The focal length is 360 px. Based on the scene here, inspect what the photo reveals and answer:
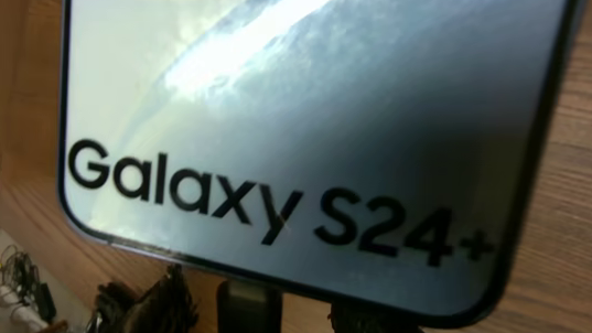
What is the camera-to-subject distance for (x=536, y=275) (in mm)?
244

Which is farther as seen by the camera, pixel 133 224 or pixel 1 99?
pixel 1 99

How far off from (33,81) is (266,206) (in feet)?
2.359

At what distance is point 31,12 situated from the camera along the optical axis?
1.983 feet

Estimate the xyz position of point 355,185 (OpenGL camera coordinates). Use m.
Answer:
(0.008, -0.003, -0.052)

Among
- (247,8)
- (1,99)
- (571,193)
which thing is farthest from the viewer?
(1,99)

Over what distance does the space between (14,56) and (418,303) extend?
0.815 meters

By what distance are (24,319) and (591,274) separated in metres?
2.789

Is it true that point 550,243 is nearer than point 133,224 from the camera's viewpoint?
No

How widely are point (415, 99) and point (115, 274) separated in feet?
1.653

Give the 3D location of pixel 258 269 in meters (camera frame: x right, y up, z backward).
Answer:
(-0.006, -0.016, -0.057)

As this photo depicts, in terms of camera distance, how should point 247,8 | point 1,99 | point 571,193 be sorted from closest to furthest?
point 247,8, point 571,193, point 1,99

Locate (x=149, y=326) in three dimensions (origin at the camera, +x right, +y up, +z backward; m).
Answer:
(-0.026, -0.029, -0.063)

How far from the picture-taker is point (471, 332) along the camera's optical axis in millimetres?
261

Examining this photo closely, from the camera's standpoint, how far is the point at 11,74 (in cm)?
62.6

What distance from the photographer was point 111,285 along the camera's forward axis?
1.498 ft

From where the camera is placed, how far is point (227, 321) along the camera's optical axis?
0.064 meters

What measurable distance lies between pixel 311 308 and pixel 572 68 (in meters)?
0.263

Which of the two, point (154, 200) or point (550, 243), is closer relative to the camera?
point (154, 200)

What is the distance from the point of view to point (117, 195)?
60 millimetres

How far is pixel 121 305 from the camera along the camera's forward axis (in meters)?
0.421

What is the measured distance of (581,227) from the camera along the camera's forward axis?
9.23 inches
